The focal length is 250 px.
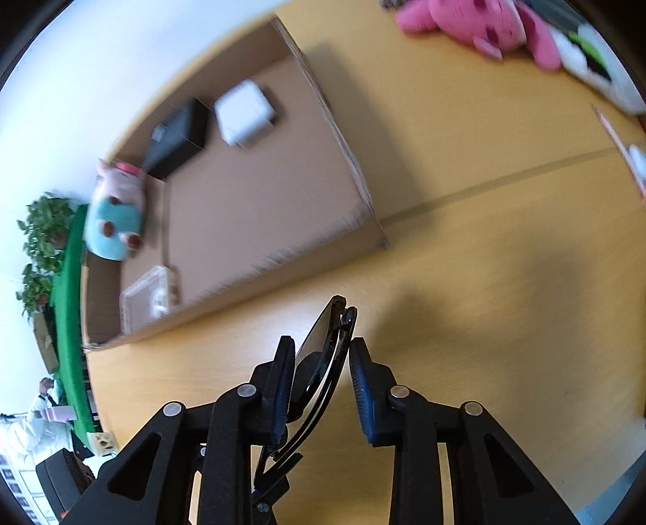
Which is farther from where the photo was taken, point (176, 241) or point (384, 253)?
point (176, 241)

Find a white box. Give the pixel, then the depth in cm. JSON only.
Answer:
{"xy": [246, 113], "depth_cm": 22.4}

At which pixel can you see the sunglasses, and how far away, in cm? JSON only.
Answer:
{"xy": [323, 355], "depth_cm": 11.3}

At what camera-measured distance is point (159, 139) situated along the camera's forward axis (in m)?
0.267

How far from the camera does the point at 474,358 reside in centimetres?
14.9

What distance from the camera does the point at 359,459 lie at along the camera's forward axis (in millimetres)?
169

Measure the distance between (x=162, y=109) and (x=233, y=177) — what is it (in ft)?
0.709

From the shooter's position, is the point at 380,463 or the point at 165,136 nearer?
the point at 380,463

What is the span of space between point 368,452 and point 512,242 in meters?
0.204

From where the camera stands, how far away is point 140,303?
295 mm

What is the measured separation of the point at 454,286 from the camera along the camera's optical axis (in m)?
0.161

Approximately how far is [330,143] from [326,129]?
2.1cm

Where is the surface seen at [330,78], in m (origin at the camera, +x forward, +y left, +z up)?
(0.224, -0.012, 0.237)

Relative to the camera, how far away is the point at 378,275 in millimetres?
184

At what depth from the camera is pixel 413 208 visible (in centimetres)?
17.8

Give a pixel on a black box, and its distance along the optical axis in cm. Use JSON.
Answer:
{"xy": [178, 137], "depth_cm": 24.7}

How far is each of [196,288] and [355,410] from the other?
20.4 centimetres

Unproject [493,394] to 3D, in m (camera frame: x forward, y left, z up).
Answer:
(0.138, -0.131, -0.088)

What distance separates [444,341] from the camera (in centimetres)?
15.9

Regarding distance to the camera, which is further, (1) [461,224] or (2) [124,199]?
(2) [124,199]
